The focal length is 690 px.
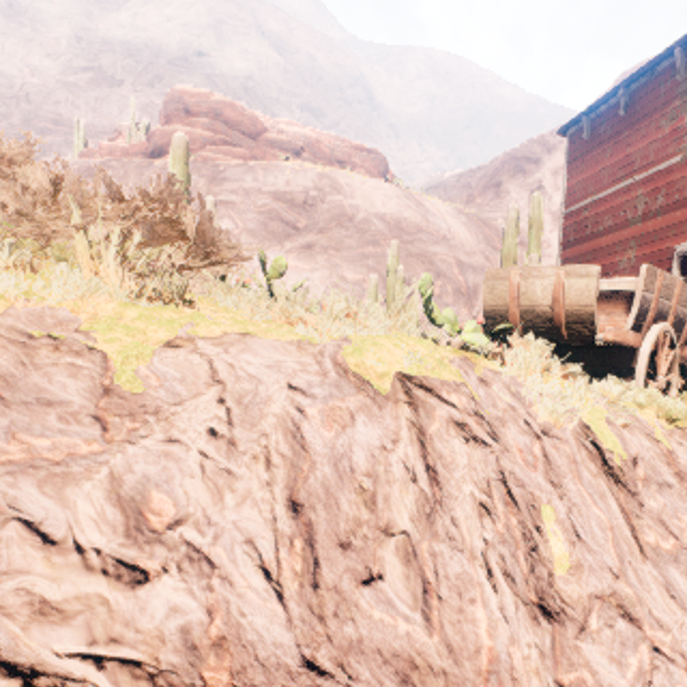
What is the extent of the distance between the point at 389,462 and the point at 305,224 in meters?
39.4

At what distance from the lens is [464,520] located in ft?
8.22

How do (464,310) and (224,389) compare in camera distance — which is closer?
(224,389)

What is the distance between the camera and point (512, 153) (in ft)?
210

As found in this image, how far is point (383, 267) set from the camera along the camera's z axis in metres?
39.6

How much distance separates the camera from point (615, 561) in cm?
277

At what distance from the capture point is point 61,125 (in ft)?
247

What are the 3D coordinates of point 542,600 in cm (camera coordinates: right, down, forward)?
(75, 96, 239)

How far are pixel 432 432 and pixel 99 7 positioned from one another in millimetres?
100986

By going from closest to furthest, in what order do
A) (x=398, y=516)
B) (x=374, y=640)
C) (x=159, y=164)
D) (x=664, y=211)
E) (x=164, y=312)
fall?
(x=374, y=640) < (x=398, y=516) < (x=164, y=312) < (x=664, y=211) < (x=159, y=164)

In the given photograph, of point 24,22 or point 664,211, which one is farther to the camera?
point 24,22

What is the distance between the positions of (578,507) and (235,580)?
1.74 metres

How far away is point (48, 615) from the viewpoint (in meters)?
1.57

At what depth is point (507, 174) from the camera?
61259mm

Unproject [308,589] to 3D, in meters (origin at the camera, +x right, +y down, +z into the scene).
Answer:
(-0.10, 0.70, 1.90)

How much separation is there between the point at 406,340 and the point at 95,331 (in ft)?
4.48

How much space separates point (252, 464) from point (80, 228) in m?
1.40

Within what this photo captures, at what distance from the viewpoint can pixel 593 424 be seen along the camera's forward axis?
3.48 m

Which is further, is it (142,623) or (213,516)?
(213,516)

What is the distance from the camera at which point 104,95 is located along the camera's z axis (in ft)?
255

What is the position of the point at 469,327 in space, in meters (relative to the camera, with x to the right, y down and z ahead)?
(0.73, -0.08, 3.94)

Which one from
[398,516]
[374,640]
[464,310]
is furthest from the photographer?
[464,310]

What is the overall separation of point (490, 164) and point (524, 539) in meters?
66.7
